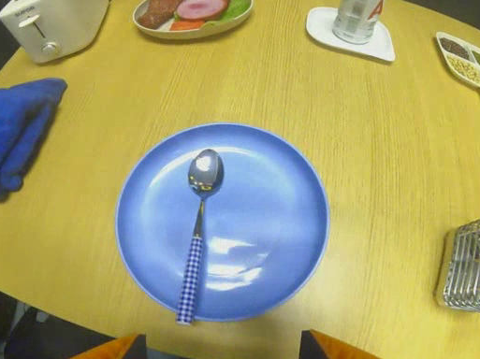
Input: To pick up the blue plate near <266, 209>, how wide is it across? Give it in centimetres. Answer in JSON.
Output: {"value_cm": 20.6}
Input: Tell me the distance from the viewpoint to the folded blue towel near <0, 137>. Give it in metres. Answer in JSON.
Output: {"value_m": 0.283}
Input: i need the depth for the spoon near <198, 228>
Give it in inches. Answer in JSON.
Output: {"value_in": 11.7}
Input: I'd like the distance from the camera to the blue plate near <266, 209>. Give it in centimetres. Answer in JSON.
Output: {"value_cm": 30.1}
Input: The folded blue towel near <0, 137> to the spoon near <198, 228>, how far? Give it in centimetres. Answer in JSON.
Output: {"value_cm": 27.6}
